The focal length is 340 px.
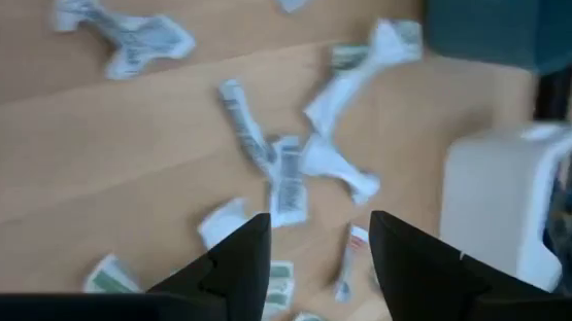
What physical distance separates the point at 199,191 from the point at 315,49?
0.388 ft

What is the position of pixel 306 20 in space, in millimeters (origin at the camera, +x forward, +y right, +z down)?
(211, 13, -89)

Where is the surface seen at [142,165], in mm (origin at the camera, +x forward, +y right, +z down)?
(169, -73, 2)

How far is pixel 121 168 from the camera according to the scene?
0.535 ft

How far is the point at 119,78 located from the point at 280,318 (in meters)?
0.204

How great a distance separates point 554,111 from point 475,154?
21.3 centimetres

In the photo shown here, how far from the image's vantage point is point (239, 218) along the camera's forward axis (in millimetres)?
207

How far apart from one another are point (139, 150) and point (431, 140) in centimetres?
27.7

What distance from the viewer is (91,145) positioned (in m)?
0.153

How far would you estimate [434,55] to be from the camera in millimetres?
302

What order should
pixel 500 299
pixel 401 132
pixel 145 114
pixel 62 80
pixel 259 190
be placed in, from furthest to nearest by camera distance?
pixel 401 132, pixel 259 190, pixel 145 114, pixel 62 80, pixel 500 299

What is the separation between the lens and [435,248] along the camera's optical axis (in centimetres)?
7.5

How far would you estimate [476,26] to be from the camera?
0.745 feet

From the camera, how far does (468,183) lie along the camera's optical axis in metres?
0.311

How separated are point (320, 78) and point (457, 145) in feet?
0.587

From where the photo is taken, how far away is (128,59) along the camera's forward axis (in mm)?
151

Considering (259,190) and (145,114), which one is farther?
(259,190)

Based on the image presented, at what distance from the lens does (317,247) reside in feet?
0.881

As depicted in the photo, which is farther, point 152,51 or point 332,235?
point 332,235

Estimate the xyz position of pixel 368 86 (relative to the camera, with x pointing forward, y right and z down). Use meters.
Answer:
(0.261, 0.064, -0.058)

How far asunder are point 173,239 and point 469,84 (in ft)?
1.087

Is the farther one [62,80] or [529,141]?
[529,141]

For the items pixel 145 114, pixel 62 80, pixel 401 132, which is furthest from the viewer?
pixel 401 132
